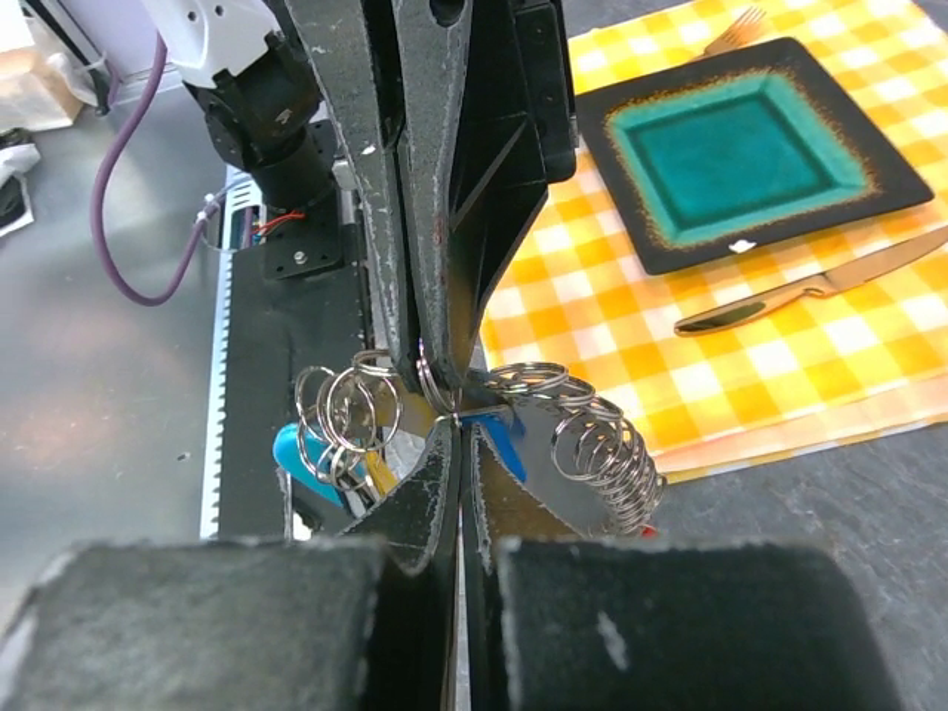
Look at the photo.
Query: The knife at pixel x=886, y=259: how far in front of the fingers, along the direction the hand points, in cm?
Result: About 22.6 centimetres.
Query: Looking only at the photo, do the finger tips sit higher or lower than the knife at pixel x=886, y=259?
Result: The finger tips are lower in the photo.
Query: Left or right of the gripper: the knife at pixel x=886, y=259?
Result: From what I can see, right.
